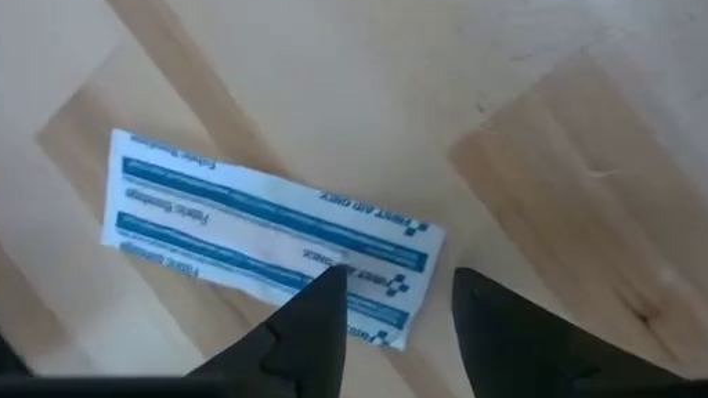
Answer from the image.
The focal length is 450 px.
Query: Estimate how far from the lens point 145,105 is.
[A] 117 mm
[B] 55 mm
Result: [A]
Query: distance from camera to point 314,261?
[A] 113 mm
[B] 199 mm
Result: [A]
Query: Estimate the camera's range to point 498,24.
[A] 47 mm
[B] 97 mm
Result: [B]
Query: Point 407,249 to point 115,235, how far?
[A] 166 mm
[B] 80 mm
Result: [B]
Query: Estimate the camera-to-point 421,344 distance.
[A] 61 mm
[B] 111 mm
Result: [B]
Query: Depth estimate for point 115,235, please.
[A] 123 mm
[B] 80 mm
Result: [A]
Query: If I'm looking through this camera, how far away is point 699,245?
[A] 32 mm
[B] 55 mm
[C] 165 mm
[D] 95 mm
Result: [D]
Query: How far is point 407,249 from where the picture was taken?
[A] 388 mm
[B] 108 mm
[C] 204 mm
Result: [B]
